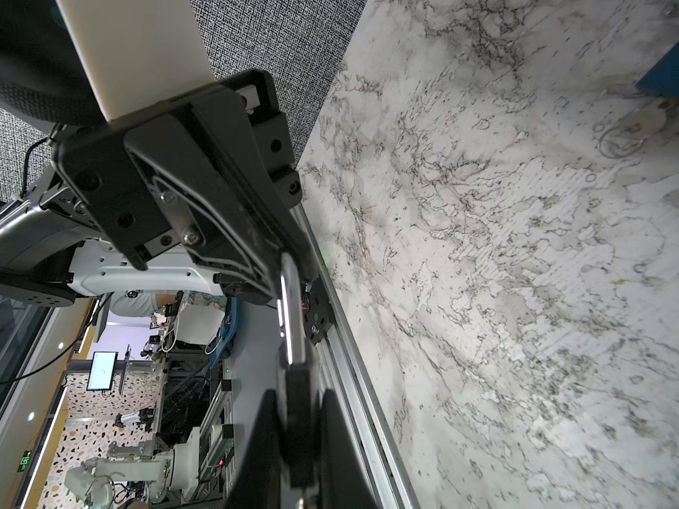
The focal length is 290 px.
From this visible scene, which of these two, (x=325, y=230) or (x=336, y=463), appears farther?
(x=325, y=230)

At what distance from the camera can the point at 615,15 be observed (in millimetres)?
203

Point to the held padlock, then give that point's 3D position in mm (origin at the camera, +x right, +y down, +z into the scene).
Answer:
(298, 423), at (-11, 42, 76)

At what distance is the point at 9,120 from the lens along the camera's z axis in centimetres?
43.6

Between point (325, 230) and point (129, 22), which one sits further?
point (325, 230)

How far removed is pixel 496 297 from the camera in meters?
0.236

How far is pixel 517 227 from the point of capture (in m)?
0.232

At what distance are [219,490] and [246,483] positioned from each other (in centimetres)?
106.7

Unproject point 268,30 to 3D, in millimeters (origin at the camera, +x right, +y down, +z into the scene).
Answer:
(-135, -398, 513)

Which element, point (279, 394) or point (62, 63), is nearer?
point (279, 394)

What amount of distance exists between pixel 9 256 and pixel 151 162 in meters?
0.333

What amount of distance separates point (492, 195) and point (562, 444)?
0.165 metres

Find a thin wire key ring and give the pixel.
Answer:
(627, 132)

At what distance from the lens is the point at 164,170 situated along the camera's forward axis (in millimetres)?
91

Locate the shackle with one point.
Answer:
(288, 309)

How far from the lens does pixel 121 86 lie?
0.100m

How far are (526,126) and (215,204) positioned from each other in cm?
25.1

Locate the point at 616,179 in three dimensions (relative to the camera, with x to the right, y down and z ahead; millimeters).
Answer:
(165, -43, 191)

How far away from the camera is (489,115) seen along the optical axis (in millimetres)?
265

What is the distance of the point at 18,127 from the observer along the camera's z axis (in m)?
0.447
